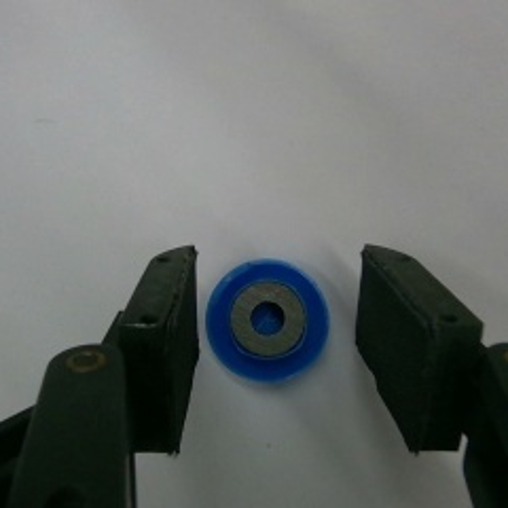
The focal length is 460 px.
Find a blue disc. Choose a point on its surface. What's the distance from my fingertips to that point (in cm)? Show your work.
Where the fingertips would meet: at (276, 280), depth ≈ 11.2 cm
Blue disc: at (267, 369), depth ≈ 10.8 cm
Ahead = object depth - fingertip depth = 10.8 - 11.2 = -0.4 cm
Right of the fingertips ≈ -0.2 cm
Down from the fingertips ≈ 2.1 cm
Straight-line distance = sqrt(ahead^2 + right^2 + down^2) = sqrt((-0.4)^2 + (-0.2)^2 + 2.1^2) = 2.1 cm
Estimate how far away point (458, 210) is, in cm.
11.6
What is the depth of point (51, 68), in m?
0.14
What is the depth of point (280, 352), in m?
0.11
